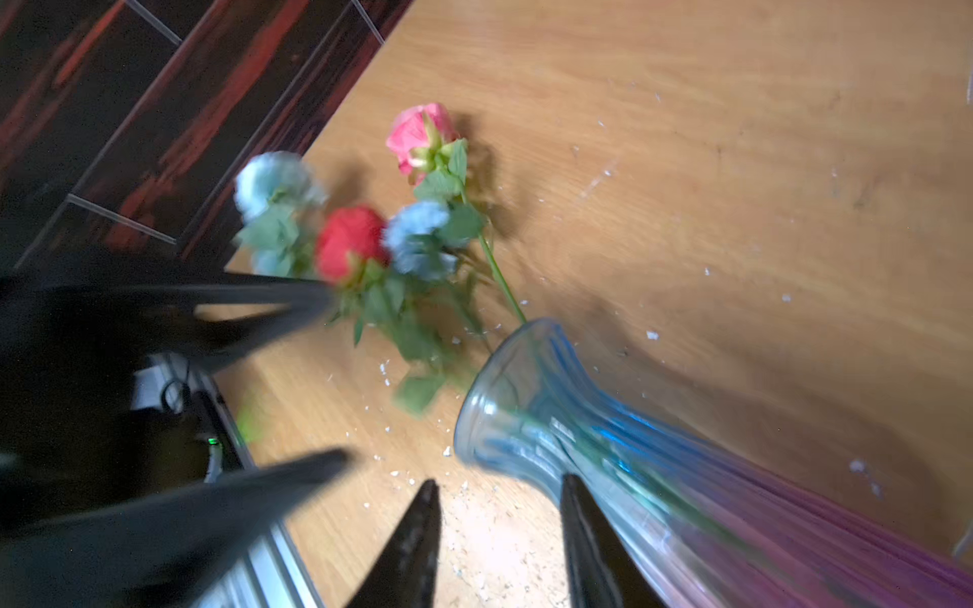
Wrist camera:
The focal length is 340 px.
<question>Would nudging the pale blue ruffled fabric flower at (423, 216) a little to the left in the camera's view make the gap between the pale blue ruffled fabric flower at (423, 216) and the gripper smaller or larger?</question>
<answer>larger</answer>
<question>Would at least one of these be false in the camera view: 'the pale blue ruffled fabric flower at (423, 216) is left of the gripper', 'the gripper is right of the pale blue ruffled fabric flower at (423, 216)'?</question>
<answer>no</answer>
